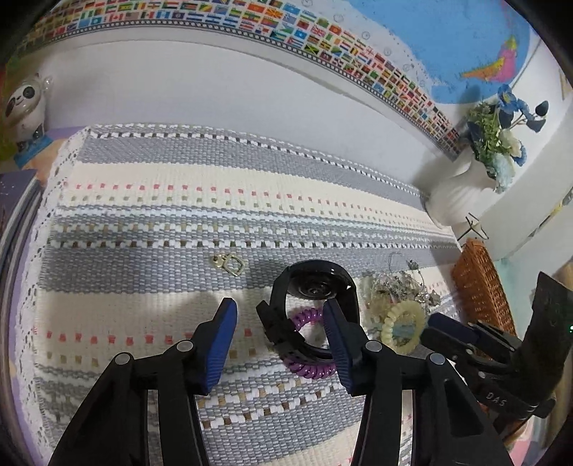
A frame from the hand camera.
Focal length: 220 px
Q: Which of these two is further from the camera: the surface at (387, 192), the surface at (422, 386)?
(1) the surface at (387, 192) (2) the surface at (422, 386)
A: 1
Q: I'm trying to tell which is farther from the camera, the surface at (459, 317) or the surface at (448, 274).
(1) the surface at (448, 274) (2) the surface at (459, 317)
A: 1
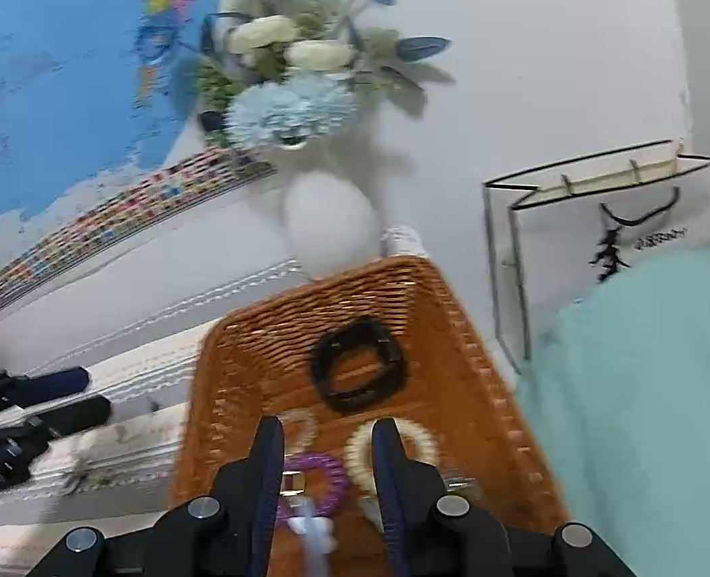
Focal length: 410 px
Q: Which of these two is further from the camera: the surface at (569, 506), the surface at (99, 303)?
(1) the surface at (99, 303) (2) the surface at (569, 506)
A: 1
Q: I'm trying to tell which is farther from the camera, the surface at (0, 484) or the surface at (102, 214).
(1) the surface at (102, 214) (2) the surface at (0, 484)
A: 1
